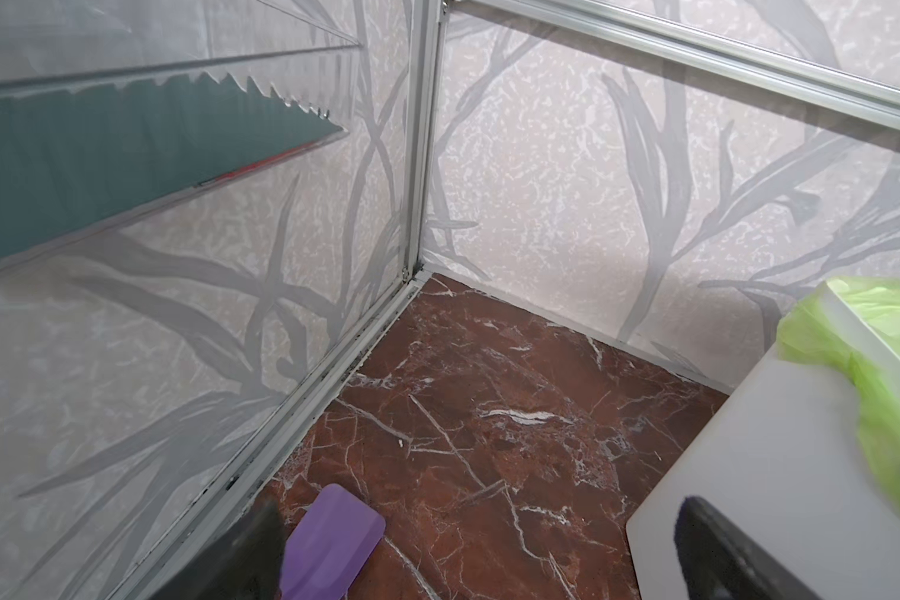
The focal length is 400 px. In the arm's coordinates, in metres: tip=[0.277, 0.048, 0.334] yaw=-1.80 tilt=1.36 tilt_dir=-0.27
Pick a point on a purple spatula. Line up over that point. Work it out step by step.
Purple spatula: pixel (335, 539)
Going straight down, the gripper lands: below the picture
Offset right in the picture ≈ -0.068 m
Offset up in the picture ≈ 0.110 m
Picture right, in the arm's axes = (cos(yaw), sin(yaw)) = (cos(-1.80), sin(-1.80)) = (-0.227, -0.974)
Picture up, in the arm's axes = (-sin(yaw), cos(yaw)) = (0.974, -0.227)
Move = offset right · picture right + offset up · picture up = -0.068 · (-0.227, -0.974) + 0.110 · (0.974, -0.227) = (0.123, 0.041) m
New position = tip + move = (0.277, 0.048) + (0.123, 0.041) = (0.400, 0.089) m
Distance to move = √(0.123² + 0.041²) = 0.130 m
Lined up before the move (within 0.02 m)? 0.130 ≥ 0.02, so no
